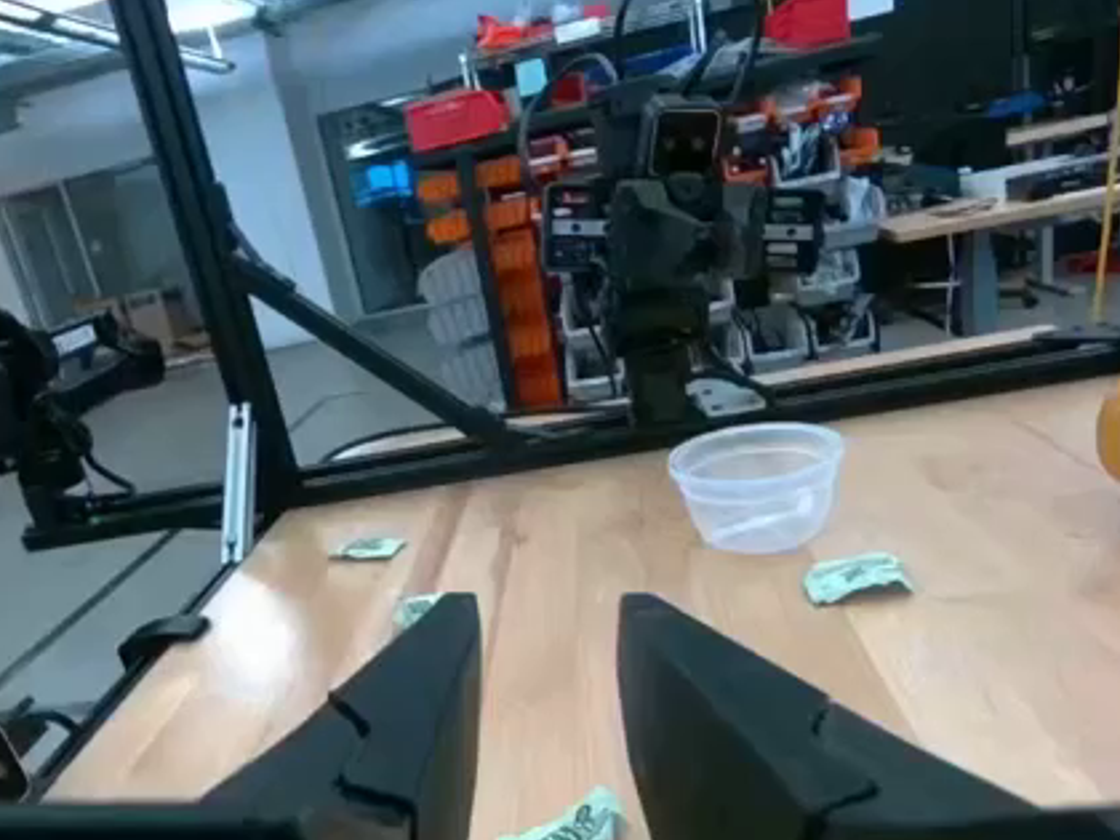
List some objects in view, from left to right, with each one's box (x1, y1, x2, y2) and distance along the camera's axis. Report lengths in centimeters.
1. red storage bin: [405, 88, 512, 152], 242.7 cm
2. clear plastic cup: [669, 424, 845, 555], 50.8 cm

